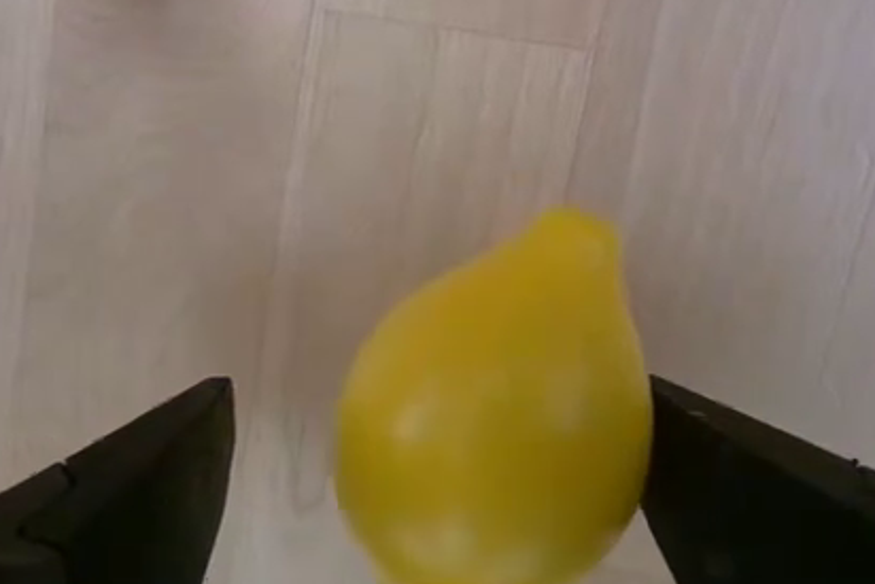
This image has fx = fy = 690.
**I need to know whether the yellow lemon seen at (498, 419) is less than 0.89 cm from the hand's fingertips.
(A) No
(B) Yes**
A

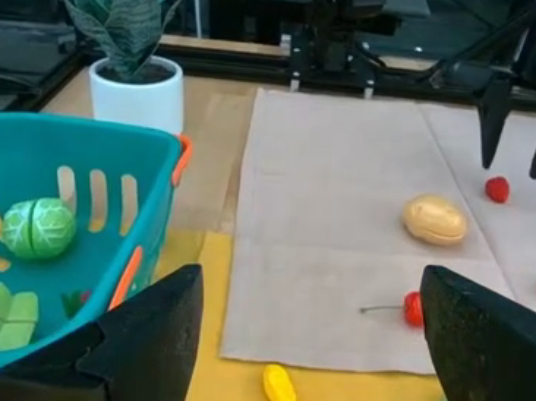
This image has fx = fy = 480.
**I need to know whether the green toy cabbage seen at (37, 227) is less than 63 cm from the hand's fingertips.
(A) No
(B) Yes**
B

